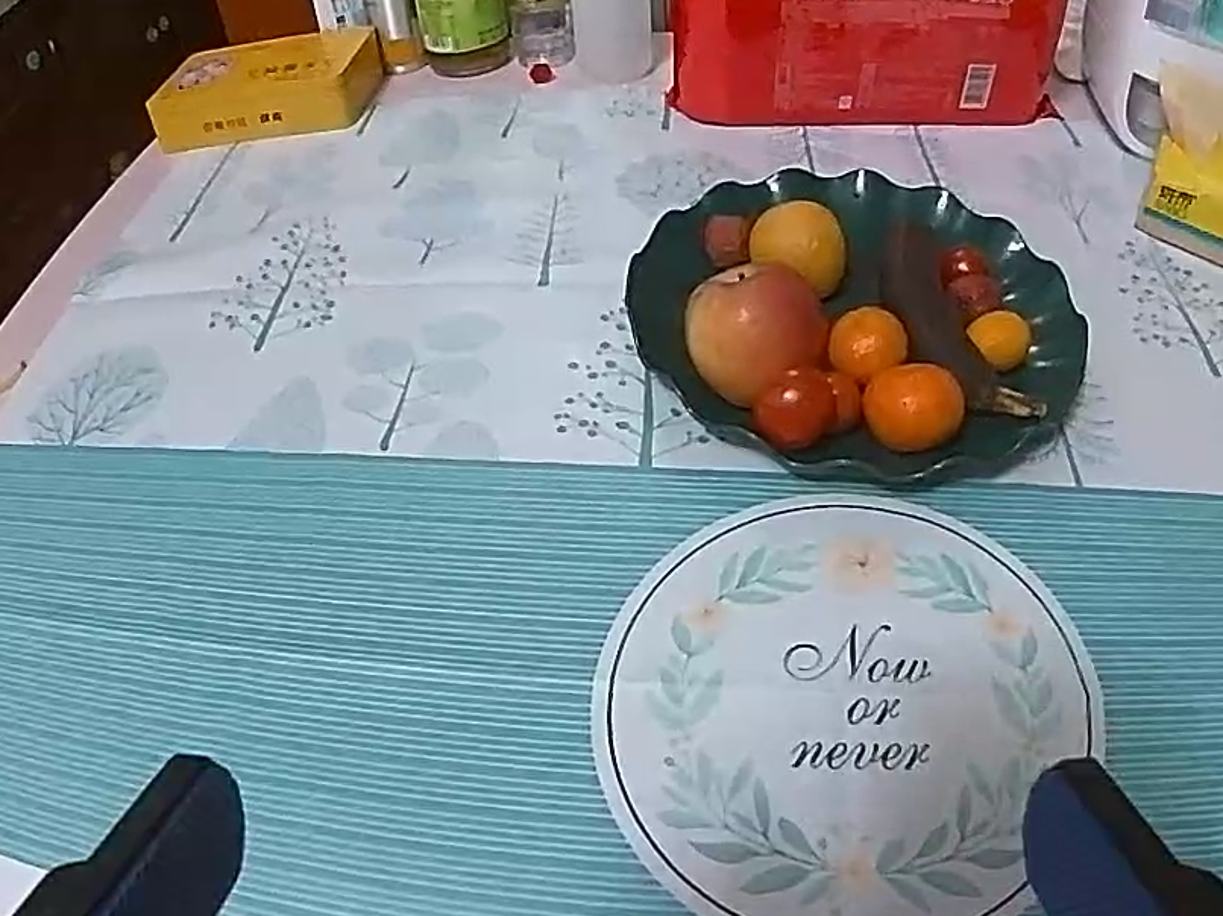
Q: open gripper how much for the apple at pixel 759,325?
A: 63 millimetres
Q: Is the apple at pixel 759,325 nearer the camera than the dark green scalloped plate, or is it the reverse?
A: The apple
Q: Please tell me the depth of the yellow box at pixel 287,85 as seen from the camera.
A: 636 millimetres
